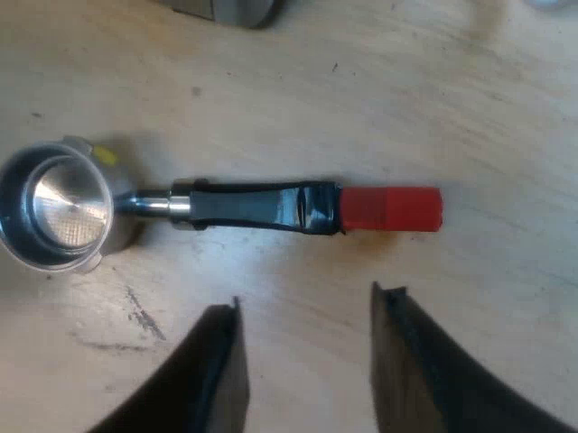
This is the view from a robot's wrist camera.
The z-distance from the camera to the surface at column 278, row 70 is 11 inches.
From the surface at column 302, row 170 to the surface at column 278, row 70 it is 2 inches.
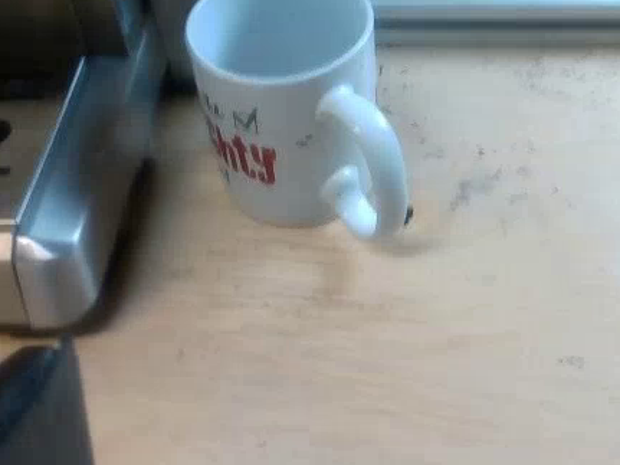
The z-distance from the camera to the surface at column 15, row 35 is 17 inches.
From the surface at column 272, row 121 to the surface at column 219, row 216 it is 3 inches.
